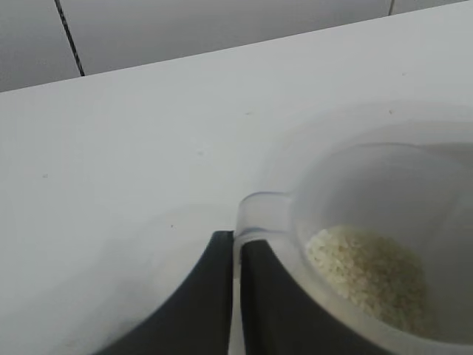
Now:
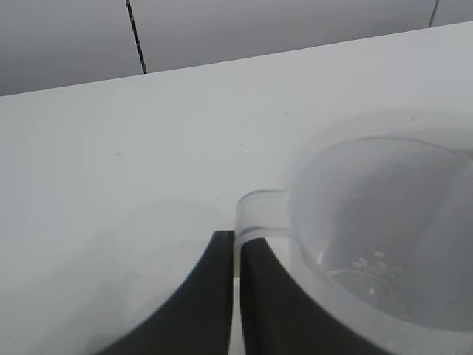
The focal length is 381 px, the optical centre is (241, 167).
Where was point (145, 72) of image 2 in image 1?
[82, 74]
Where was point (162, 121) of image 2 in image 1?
[102, 129]
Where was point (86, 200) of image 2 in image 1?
[3, 234]
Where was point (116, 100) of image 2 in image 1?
[44, 107]
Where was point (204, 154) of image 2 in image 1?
[153, 166]
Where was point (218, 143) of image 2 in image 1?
[170, 152]
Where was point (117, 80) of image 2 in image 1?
[46, 85]
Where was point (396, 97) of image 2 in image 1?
[365, 89]
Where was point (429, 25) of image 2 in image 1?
[389, 13]
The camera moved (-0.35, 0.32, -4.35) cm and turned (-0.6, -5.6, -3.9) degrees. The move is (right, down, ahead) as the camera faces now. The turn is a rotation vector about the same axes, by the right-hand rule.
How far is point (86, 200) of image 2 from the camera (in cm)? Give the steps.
Match in image 1: (3, 234)
Lens distortion: small
Without the rotation = (3, 234) rotated by (0.6, 5.6, 3.9) degrees = (49, 212)
Parallax in x = 49 - 86 = -37 px
Pixels from centre = 49 - 241 = -192 px
Depth = (focal length * move right - pixels from centre * move ahead) / parallax = (381 * (-0.35) - (-192) * (-4.35)) / (-37) = (-133.35 - 835.2) / (-37) = -968.55 / (-37) = 26.2 cm
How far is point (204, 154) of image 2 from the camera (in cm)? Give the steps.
Match in image 1: (153, 166)
Lens distortion: small
Without the rotation = (153, 166) rotated by (0.6, 5.6, 3.9) degrees = (192, 157)
Parallax in x = 192 - 204 = -12 px
Pixels from centre = 192 - 241 = -49 px
Depth = (focal length * move right - pixels from centre * move ahead) / parallax = (381 * (-0.35) - (-49) * (-4.35)) / (-12) = (-133.35 - 213.15) / (-12) = -346.5 / (-12) = 28.9 cm
